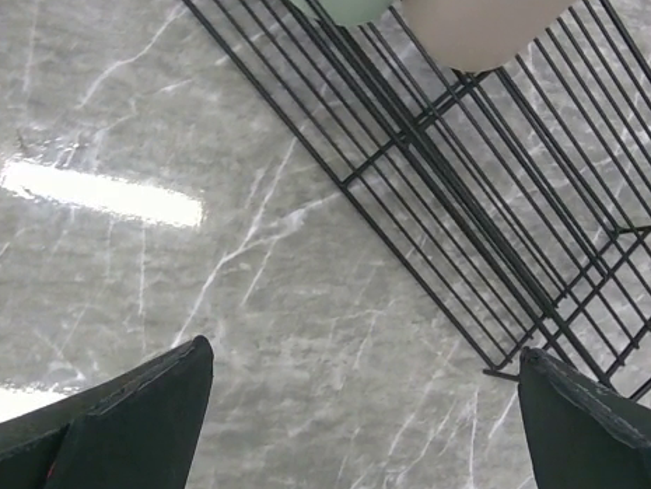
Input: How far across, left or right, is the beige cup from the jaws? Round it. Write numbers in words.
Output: right five centimetres
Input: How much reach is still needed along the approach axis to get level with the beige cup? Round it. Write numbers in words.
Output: nineteen centimetres
